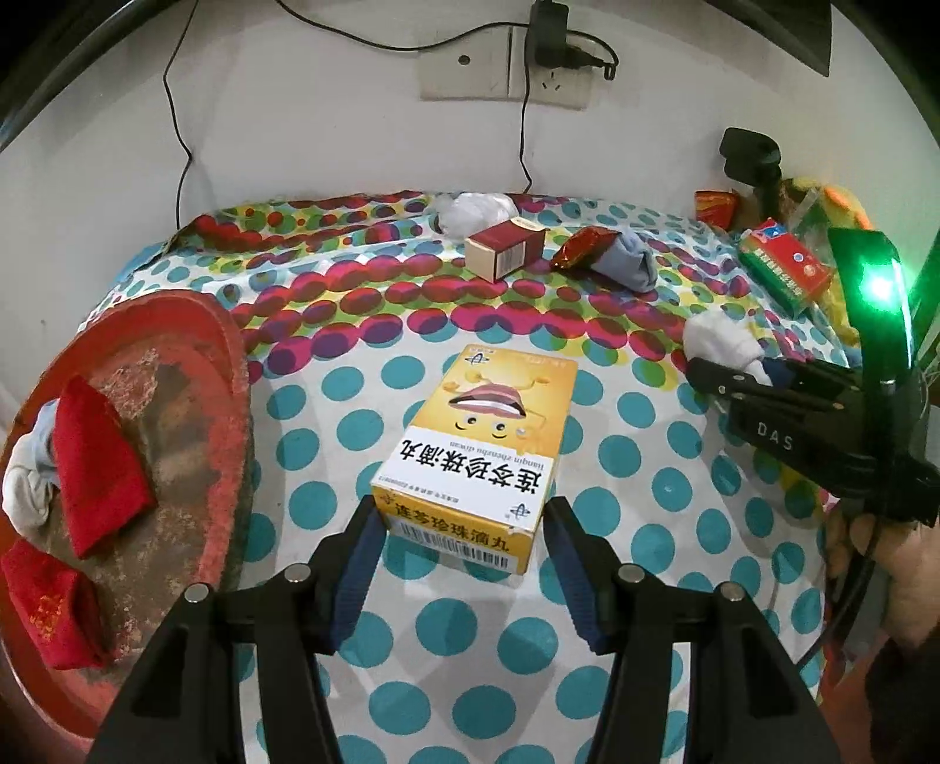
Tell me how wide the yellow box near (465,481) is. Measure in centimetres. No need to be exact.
5 centimetres
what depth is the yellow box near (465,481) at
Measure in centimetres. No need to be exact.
10 centimetres
